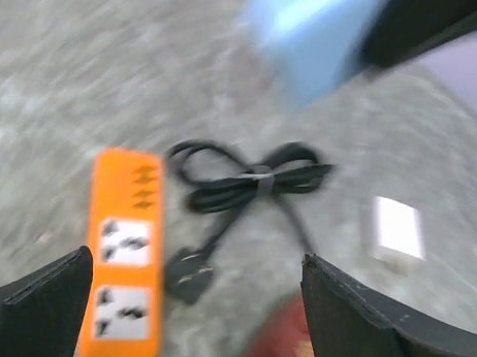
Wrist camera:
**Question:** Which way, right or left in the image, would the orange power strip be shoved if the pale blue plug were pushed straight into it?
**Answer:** left

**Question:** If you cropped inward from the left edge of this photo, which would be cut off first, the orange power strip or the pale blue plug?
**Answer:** the orange power strip

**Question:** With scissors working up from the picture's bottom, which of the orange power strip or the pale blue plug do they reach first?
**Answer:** the orange power strip

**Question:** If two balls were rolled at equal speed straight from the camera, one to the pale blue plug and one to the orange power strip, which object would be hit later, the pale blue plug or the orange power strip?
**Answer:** the orange power strip

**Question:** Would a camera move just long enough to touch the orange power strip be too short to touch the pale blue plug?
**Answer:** no

